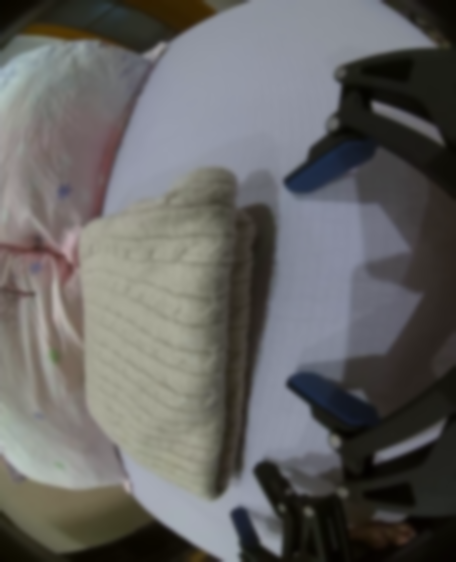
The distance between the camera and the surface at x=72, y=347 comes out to 0.251 metres.
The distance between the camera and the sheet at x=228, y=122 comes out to 0.142 metres.
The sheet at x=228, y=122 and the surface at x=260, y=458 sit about 0.268 metres from each other.
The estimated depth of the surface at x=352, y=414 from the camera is 0.061 metres.
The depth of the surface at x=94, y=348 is 0.166 metres.
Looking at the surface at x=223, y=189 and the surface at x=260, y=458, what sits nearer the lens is the surface at x=223, y=189.
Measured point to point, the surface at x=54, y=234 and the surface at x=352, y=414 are 0.359 metres apart.
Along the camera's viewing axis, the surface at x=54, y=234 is 0.227 metres out.
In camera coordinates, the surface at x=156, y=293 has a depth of 0.114 metres.
